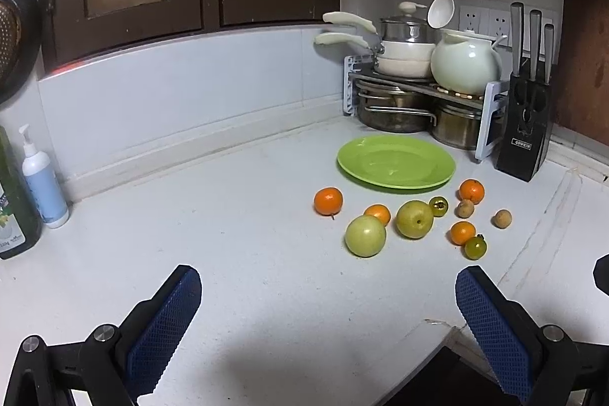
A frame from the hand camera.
Operator: If I'm looking through this camera, how far away is the green apple located at [413, 218] (millimeters)? Return JSON.
Robot: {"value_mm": 372}
Operator: Does the green apple located at [413, 218] measure less than 100 millimetres from side to side? Return JSON.
Robot: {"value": true}
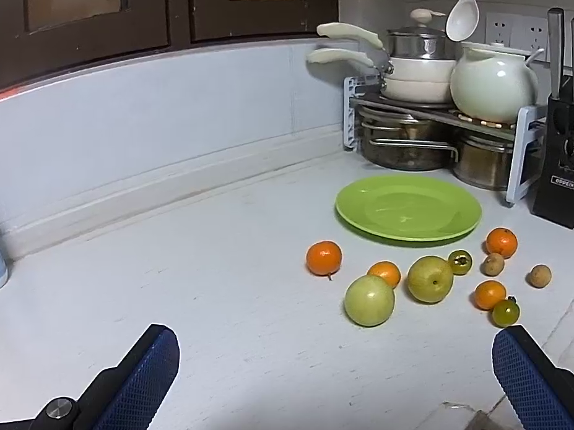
Operator: If I'm looking through this camera, how far away is the green apple located at [431, 275] (millimeters)? Return JSON.
Robot: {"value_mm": 374}
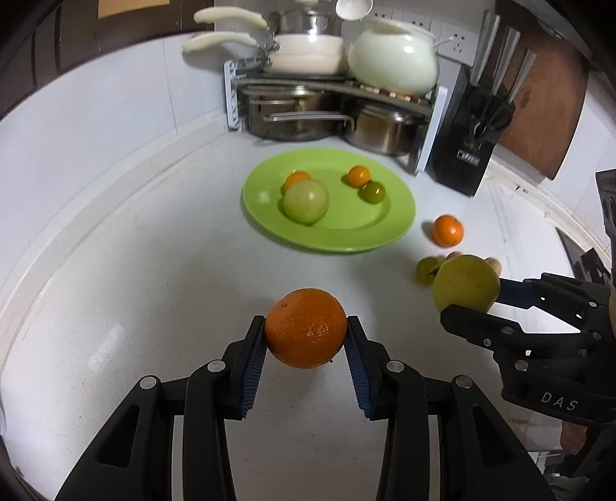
Operator: If I'm looking through this camera, how far away is the orange located at [307, 324] (millimeters)? Return JSON.
Robot: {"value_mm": 98}
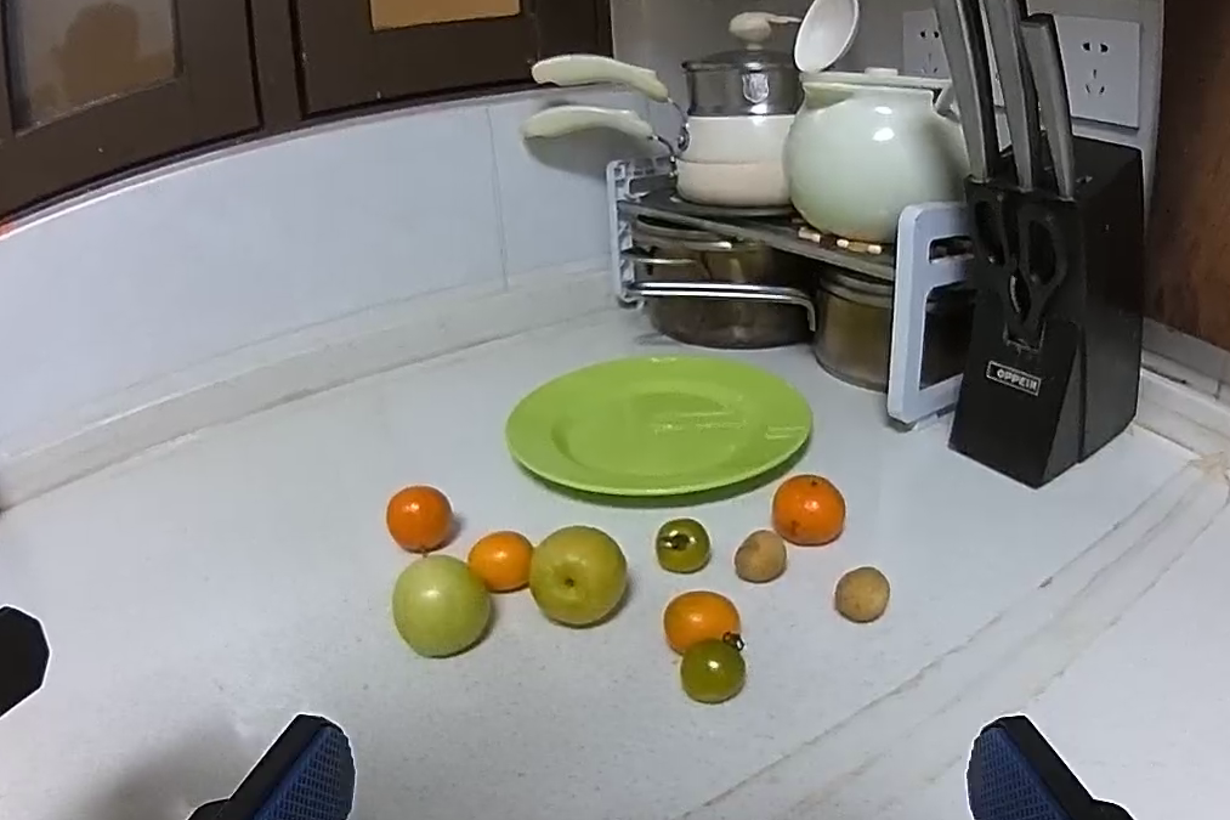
Operator: If I'm looking through this camera, how far away is the green apple located at [579, 569] (millimeters)? Return JSON.
Robot: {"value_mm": 358}
